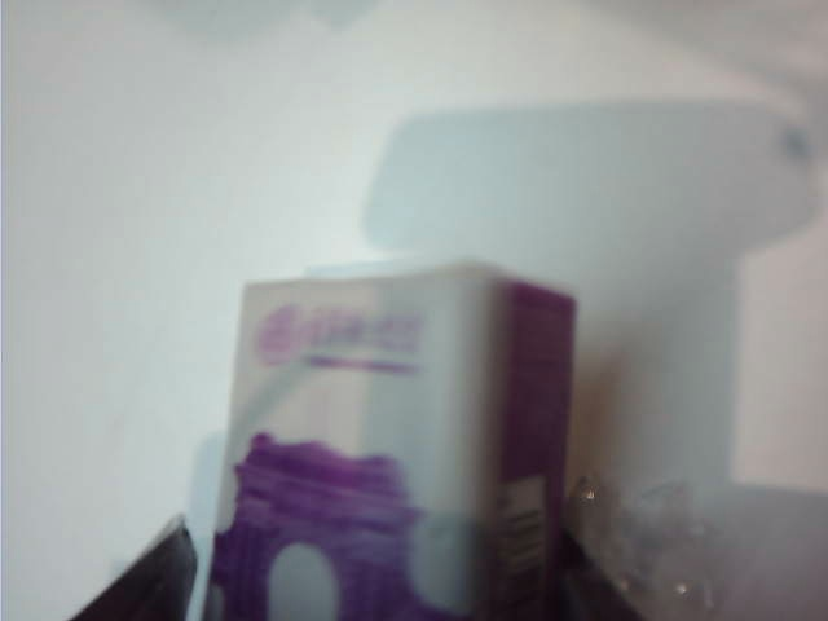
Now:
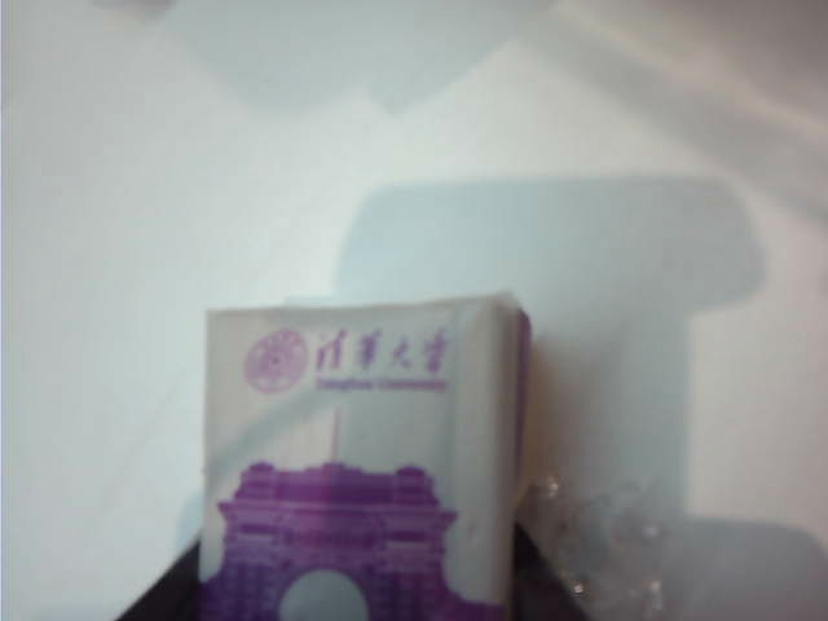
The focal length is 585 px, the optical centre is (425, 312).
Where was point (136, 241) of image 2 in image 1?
[119, 189]
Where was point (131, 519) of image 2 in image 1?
[145, 449]
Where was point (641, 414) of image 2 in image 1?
[613, 301]
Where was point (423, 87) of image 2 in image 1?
out of view
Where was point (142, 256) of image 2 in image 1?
[127, 204]
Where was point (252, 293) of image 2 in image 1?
[231, 226]
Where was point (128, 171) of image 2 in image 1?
[104, 123]
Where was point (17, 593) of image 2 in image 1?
[51, 526]
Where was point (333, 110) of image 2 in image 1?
[289, 34]
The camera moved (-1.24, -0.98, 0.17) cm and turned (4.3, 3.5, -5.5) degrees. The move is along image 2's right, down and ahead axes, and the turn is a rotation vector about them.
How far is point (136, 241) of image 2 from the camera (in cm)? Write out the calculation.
In image 1: (119, 189)
Lens distortion: small
Corrected for the turn = (119, 189) rotated by (-4.3, -3.5, 5.5) degrees = (89, 200)
Disparity in x = 89 − 136 = -47 px
Pixels from centre = 89 − 425 = -336 px
Depth = (focal length × move right − pixels from centre × move ahead) ÷ disparity = (585 × (-1.24) − (-336) × 0.17) ÷ (-47) = (-725.4 − (-57.12)) ÷ (-47) = -668.28 ÷ (-47) = 14.2 cm
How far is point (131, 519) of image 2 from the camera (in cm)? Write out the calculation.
In image 1: (145, 449)
Lens distortion: small
Corrected for the turn = (145, 449) rotated by (-4.3, -3.5, 5.5) degrees = (79, 471)
Disparity in x = 79 − 131 = -52 px
Pixels from centre = 79 − 425 = -346 px
Depth = (focal length × move right − pixels from centre × move ahead) ÷ disparity = (585 × (-1.24) − (-346) × 0.17) ÷ (-52) = (-725.4 − (-58.82)) ÷ (-52) = -666.58 ÷ (-52) = 12.8 cm
